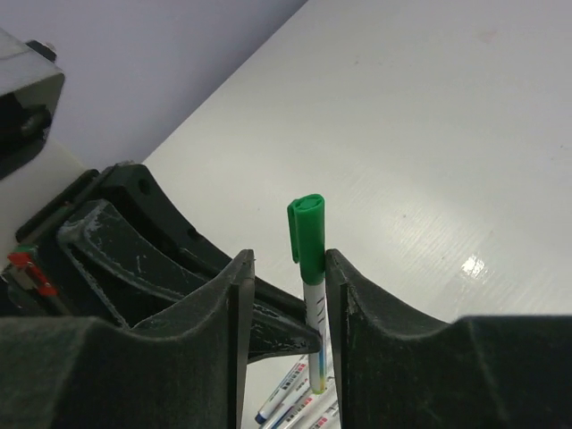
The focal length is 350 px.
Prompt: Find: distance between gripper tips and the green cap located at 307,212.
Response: 2.8 centimeters

